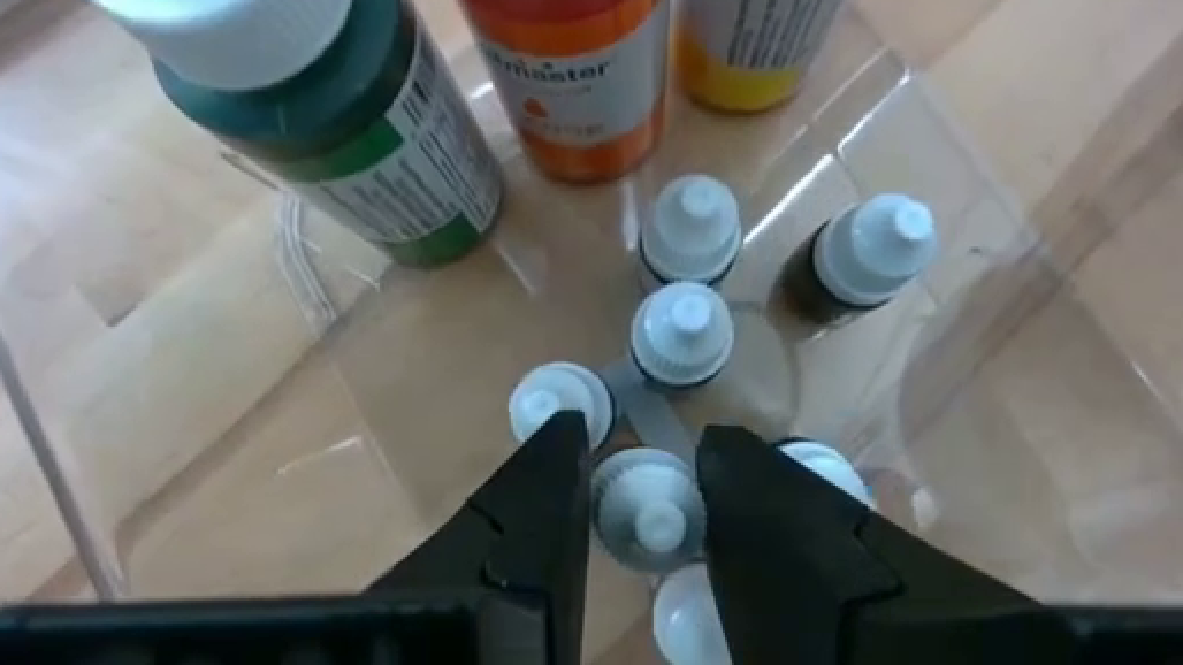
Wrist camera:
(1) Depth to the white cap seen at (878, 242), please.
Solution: The camera depth at the white cap seen at (878, 242) is 12.3 centimetres.
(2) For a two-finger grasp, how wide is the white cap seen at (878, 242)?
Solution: The true width of the white cap seen at (878, 242) is 2.2 centimetres.
